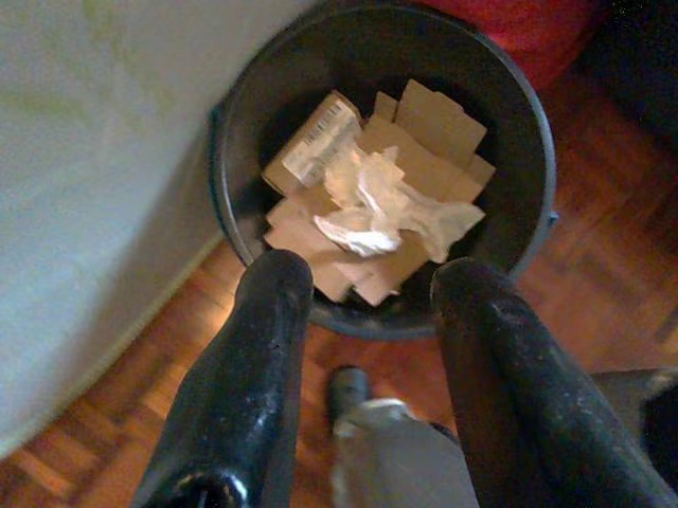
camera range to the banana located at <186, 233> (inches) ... Not in view
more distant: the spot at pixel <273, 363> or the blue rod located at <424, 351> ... Blue rod not found
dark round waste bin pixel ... <238, 118>
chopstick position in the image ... No chopstick visible
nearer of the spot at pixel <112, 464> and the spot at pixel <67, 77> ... spot at pixel <67, 77>
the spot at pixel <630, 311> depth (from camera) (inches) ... 25.9
